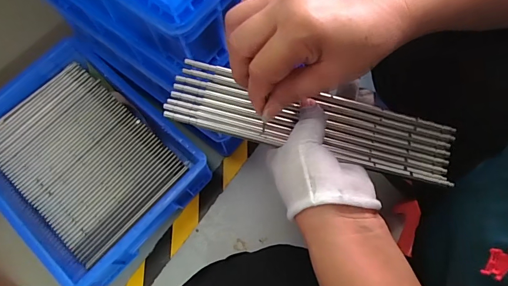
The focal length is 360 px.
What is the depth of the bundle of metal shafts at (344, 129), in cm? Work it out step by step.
Edges: (173, 87), (449, 158)
Physical size: about 25.3 cm
Size in the image = sqrt((449 - 173)^2 + (158 - 87)^2) = 285 px
Depth = focal length * physical size / size in the image = 360 * 25.3 / 285 = 32.0 cm
